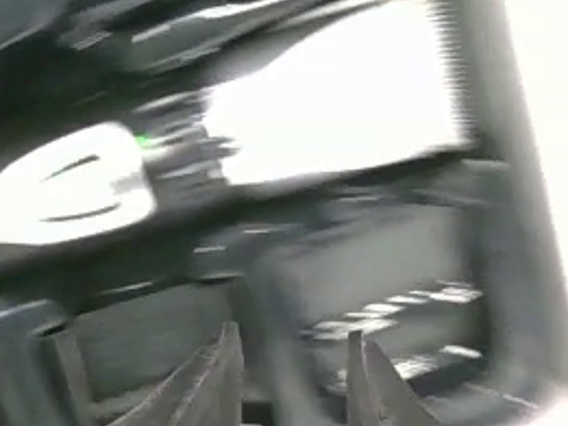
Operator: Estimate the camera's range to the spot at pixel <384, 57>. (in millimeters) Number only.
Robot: 208
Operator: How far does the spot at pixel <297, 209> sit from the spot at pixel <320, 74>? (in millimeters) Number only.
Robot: 33
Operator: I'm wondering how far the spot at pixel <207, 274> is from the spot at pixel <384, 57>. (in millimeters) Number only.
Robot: 67
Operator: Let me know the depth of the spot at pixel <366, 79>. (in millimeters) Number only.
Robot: 207
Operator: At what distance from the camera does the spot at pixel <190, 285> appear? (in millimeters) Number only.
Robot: 209
